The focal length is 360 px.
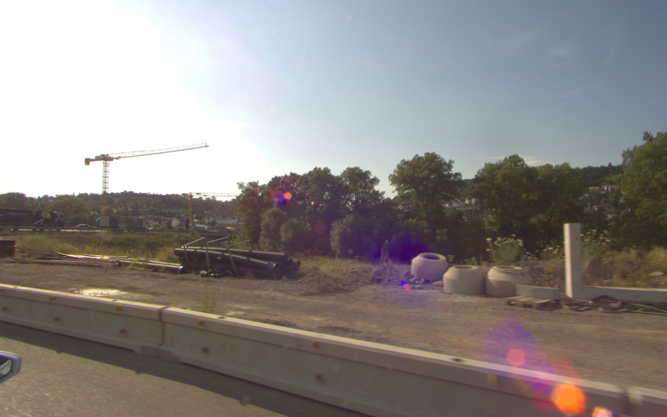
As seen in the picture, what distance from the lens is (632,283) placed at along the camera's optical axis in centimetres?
943

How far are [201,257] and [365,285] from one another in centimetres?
819

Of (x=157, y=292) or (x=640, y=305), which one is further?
(x=157, y=292)

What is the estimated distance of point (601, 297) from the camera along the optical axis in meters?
8.55

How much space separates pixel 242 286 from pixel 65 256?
15555 millimetres

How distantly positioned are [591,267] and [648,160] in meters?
90.0

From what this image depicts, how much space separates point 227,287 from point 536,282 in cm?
943

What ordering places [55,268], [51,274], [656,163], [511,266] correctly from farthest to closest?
[656,163], [55,268], [51,274], [511,266]

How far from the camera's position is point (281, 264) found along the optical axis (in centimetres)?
1392

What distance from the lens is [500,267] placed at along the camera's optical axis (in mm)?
10594

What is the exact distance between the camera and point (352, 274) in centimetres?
1341

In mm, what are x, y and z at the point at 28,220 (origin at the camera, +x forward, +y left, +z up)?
(73144, 61432, -2289)

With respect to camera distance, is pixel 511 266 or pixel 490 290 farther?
pixel 511 266

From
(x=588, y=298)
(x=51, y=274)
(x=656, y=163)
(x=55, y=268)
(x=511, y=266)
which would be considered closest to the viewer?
(x=588, y=298)

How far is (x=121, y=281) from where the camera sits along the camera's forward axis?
499 inches

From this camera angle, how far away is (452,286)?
34.8 feet

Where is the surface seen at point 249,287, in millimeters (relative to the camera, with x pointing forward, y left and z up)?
(11353, 2665, -2403)

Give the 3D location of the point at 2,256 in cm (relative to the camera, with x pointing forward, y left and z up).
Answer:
(2128, 1941, -272)

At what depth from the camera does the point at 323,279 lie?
11.8 m

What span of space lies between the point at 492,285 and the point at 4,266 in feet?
68.1

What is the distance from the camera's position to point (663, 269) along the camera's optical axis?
30.9 feet

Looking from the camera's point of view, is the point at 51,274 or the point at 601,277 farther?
the point at 51,274

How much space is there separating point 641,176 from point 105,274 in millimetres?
100719
